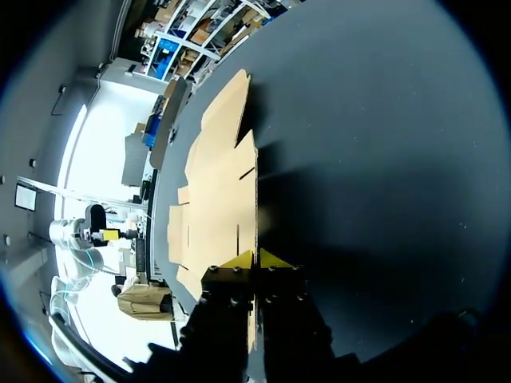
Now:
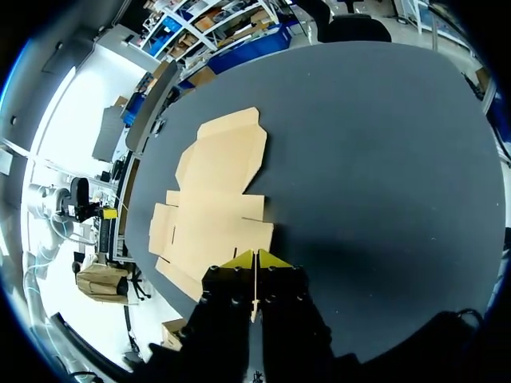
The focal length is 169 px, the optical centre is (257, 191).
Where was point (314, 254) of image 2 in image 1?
[366, 224]
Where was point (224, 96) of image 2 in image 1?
[222, 80]
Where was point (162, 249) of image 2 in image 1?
[180, 255]
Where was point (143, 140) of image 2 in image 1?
[165, 155]
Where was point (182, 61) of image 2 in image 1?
[190, 77]
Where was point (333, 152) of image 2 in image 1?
[349, 73]
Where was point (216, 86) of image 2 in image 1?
[215, 76]
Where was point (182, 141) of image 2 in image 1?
[190, 137]
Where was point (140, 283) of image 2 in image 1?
hidden
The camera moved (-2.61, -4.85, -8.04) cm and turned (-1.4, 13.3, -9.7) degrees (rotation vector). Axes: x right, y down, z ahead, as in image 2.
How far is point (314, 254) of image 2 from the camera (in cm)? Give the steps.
Match in image 1: (366, 224)
Lens distortion: too large to triangulate
Depth ≈ 18.9 cm
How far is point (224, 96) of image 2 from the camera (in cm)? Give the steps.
Match in image 1: (222, 80)
Lens distortion: too large to triangulate
Depth ≈ 40.1 cm
